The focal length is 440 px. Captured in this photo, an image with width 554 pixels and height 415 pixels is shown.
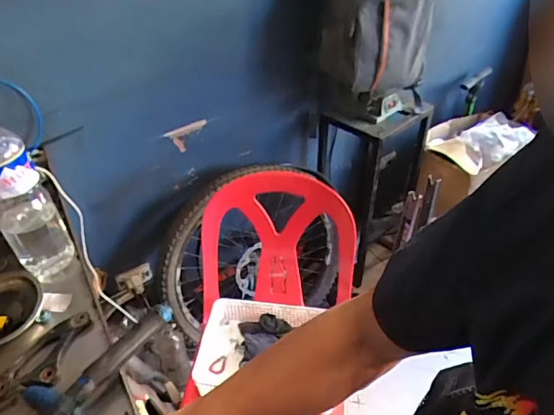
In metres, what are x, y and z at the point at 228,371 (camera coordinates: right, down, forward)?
(-0.122, 0.407, 1.097)

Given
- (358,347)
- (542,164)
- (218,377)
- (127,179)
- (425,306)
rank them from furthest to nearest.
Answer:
(127,179) > (218,377) > (358,347) > (425,306) > (542,164)

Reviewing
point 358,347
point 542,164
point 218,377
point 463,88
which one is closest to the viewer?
point 542,164

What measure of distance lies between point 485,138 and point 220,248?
97.9 centimetres

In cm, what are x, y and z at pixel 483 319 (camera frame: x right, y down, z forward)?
(13.2, 7.2, 28.9)

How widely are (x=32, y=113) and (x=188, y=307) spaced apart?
0.733 meters

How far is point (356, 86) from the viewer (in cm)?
125.8

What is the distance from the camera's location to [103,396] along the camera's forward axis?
60.8 cm

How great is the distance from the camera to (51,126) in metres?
1.111

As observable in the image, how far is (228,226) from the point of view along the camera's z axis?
147.6 cm

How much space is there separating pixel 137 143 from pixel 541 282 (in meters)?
1.186

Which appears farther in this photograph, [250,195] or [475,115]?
[475,115]

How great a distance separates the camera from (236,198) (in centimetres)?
111.0

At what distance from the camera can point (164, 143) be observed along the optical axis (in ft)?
4.303

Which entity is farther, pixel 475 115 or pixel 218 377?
pixel 475 115

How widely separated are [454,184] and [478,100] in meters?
0.513

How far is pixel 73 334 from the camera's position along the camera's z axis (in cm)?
68.3

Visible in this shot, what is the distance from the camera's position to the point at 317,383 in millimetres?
431

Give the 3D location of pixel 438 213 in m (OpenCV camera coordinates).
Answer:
(0.556, 0.021, 1.550)

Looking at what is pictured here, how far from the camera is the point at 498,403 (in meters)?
0.282

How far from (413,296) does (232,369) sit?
850mm

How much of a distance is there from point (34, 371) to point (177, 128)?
2.582 feet

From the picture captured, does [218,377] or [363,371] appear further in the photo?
[218,377]
